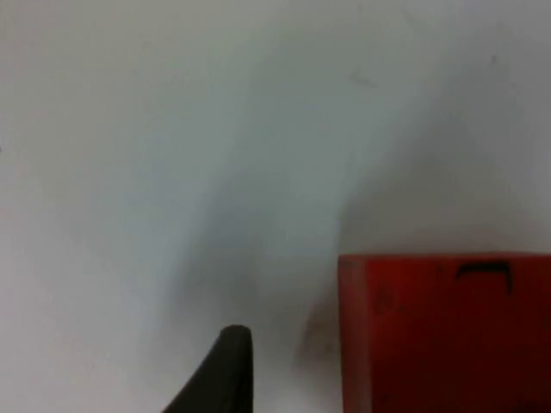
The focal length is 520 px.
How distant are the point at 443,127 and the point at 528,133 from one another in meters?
0.02

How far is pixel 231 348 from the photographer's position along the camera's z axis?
0.10 m

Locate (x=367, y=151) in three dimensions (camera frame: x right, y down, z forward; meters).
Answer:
(0.025, -0.019, 0.139)

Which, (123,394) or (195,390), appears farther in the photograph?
(123,394)

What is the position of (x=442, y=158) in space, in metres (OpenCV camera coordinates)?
(0.044, -0.017, 0.139)

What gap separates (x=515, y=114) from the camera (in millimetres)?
140

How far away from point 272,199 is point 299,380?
0.156 ft

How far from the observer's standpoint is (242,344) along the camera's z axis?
0.339 feet

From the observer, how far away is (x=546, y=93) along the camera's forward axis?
0.14 meters

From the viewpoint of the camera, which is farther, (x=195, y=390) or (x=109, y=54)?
(x=109, y=54)

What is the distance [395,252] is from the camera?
138 mm

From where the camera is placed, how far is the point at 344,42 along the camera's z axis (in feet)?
0.47

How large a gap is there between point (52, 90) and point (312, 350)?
0.10 m

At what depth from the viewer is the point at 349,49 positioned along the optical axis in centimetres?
14.2

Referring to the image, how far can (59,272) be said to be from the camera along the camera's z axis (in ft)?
0.45

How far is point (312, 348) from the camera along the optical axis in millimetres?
136

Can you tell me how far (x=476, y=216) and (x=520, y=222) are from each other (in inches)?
0.44

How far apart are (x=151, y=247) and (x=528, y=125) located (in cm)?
10.4

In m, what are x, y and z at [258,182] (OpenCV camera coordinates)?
(-0.004, -0.010, 0.138)

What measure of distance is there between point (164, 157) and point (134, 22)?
38 millimetres

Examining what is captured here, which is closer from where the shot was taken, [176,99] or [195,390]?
[195,390]
